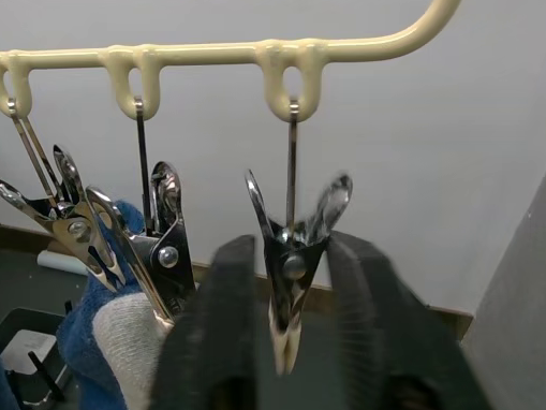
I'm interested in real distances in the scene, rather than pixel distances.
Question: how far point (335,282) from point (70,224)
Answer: Approximately 9.8 cm.

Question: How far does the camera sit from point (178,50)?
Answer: Depth: 14.2 cm.

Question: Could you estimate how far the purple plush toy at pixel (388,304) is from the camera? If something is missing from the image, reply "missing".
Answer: missing

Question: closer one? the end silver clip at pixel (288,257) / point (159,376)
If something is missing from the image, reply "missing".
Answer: The closer one is point (159,376).

